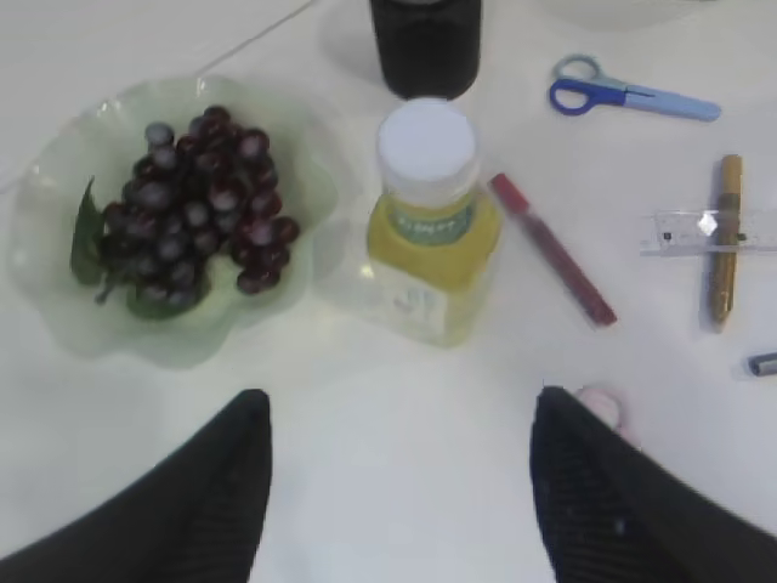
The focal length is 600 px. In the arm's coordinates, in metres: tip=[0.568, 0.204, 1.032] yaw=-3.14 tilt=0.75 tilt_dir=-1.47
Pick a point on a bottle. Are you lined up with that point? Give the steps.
Bottle: at (429, 232)
Spot straight below the gripper: (430, 482)
Error right in the picture ~ 0.004 m
Error up in the picture ~ 0.095 m
Picture right, in the arm's axes = (cos(yaw), sin(yaw)) = (cos(-3.14), sin(-3.14)) = (-1.000, -0.002)
Picture up, in the arm's axes = (-sin(yaw), cos(yaw)) = (0.002, -1.000)
Move = error right * picture right + error up * picture up = 0.004 * (-1.000, -0.002) + 0.095 * (0.002, -1.000) = (-0.004, -0.095) m
Target = tip + move = (0.568, 0.204) + (-0.004, -0.095) = (0.564, 0.109) m
Distance to move = sqrt((-0.004)**2 + (-0.095)**2) = 0.095 m
Lined up (within 0.02 m)? 0.095 >= 0.02, so no
